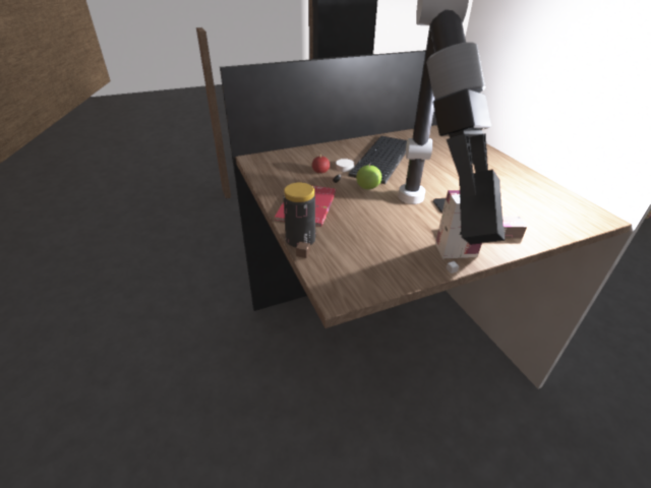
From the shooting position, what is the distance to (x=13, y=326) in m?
1.82

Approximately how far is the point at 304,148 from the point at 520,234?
2.677ft

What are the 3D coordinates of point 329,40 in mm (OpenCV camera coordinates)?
(21, -1214, 2347)

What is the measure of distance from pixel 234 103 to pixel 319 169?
0.36m

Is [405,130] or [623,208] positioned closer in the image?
[623,208]

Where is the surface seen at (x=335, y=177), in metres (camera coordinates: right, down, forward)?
(0.031, -0.215, 1.274)

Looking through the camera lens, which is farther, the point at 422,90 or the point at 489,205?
the point at 422,90

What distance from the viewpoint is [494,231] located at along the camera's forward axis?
0.57 metres

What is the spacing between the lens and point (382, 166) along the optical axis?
4.426ft

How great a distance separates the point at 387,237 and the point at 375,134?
708mm

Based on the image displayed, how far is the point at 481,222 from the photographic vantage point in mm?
582

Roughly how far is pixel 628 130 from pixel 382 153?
714mm

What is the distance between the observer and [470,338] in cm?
180.8

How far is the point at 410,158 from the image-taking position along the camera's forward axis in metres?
1.11

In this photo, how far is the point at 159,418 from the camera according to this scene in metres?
1.48

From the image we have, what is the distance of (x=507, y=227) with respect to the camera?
1.03m

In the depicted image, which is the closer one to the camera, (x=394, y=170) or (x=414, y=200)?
(x=414, y=200)

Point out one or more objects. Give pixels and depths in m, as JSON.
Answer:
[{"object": "box", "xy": [482, 210], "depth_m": 0.585}, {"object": "keyboard", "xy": [382, 157], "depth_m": 1.407}, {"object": "jar", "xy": [299, 214], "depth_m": 0.938}]
